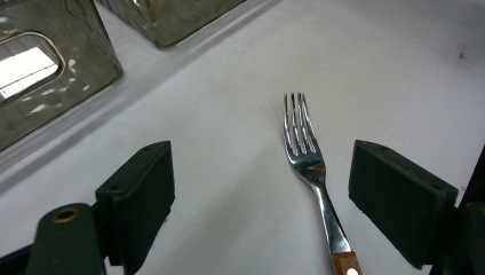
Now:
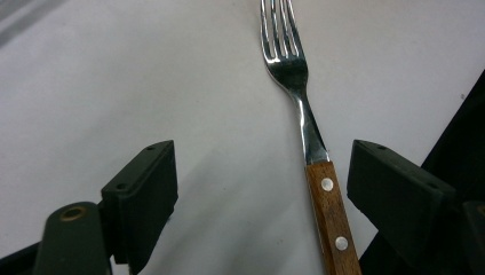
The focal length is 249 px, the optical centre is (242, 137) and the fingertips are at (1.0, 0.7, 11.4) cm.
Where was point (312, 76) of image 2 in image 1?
[329, 170]
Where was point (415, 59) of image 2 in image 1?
[415, 154]
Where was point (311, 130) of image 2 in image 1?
[333, 221]
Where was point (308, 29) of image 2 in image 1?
[321, 129]
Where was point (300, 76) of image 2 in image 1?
[319, 171]
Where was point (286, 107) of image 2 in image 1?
[309, 198]
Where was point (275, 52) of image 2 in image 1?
[296, 149]
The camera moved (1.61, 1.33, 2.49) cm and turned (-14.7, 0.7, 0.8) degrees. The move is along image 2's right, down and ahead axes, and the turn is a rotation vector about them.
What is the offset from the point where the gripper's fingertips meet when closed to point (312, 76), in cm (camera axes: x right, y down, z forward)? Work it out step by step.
In image 1: (329, 170)
Lens distortion: small
Corrected for the turn = (329, 170) rotated by (14.7, -0.7, -0.8) degrees = (326, 105)
Disparity in y = 105 − 76 = 29 px
Pixels from centre = 105 − 137 = -32 px
Depth = (focal length × move down − pixels from centre × move ahead) / disparity = (249 × 1.33 − (-32) × 2.49) / 29 = (331.17 − (-79.68)) / 29 = 410.85 / 29 = 14.2 cm
Right of the camera = (x − centre x) × depth / focal length = (312 − 242) × 14.2 / 249 = 4.0 cm
Down from the camera = (y − centre y) × depth / focal length = (76 − 137) × 14.2 / 249 = -3.5 cm
Offset = (right, down, depth) − fingertips = (4.0, -3.5, 14.2) − (1.0, 0.7, 11.4) = (3.0, -4.2, 2.8) cm
Is that point where the fingertips would close? no
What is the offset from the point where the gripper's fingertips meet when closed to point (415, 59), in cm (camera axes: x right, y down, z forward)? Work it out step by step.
In image 1: (415, 154)
Lens distortion: small
Corrected for the turn = (415, 154) rotated by (14.7, -0.7, -0.8) degrees = (413, 87)
Disparity in y = 87 − 59 = 28 px
Pixels from centre = 87 − 137 = -50 px
Depth = (focal length × move down − pixels from centre × move ahead) / disparity = (249 × 1.33 − (-50) × 2.49) / 28 = (331.17 − (-124.5)) / 28 = 455.67 / 28 = 16.3 cm
Right of the camera ≈ 11.5 cm
Down from the camera ≈ -5.2 cm
Offset = (right, down, depth) − fingertips = (11.5, -5.2, 16.3) − (1.0, 0.7, 11.4) = (10.5, -5.9, 4.9) cm
Is that point where the fingertips would close? no
